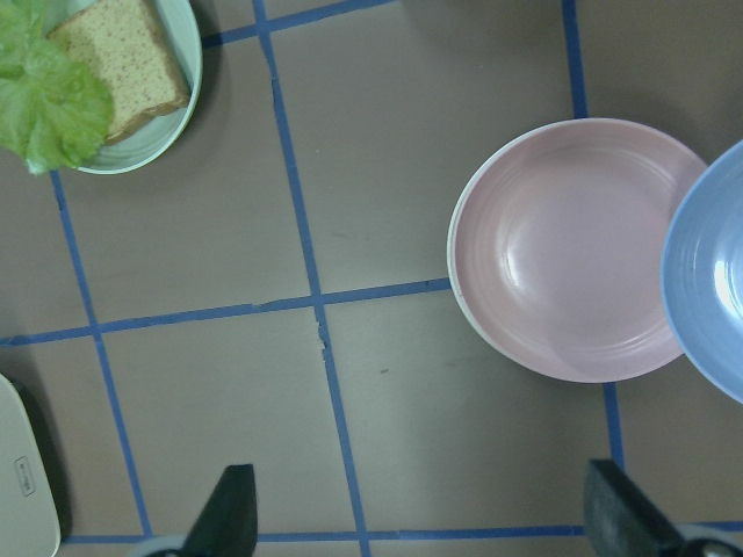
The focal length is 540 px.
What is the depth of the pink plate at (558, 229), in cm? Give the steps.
Real size ≈ 19.9 cm
Edge pixels: (553, 377), (587, 119)
Apparent size = √((587 - 553)² + (377 - 119)²) = 260 px
Distance = focal length · real size / apparent size = 540 · 19.9 / 260 = 41.3 cm
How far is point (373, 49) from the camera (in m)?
0.443
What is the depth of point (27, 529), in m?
0.550
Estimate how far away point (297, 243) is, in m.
0.486
